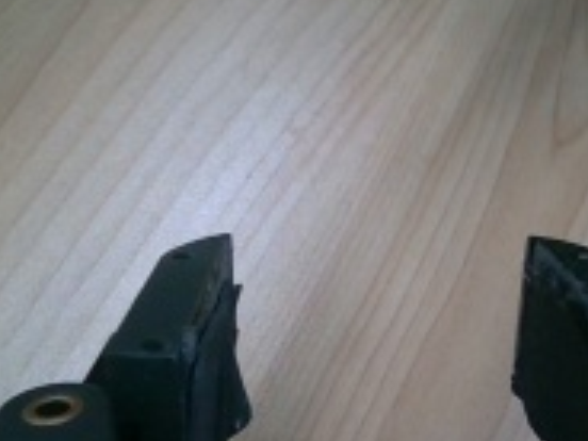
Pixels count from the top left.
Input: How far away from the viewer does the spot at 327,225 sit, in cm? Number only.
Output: 16.1
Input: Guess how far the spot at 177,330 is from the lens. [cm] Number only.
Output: 7.7
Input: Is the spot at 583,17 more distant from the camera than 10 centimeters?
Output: Yep.
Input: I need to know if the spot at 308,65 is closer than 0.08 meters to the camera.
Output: Nope.
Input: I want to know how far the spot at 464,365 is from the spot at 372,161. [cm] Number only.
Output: 5.4
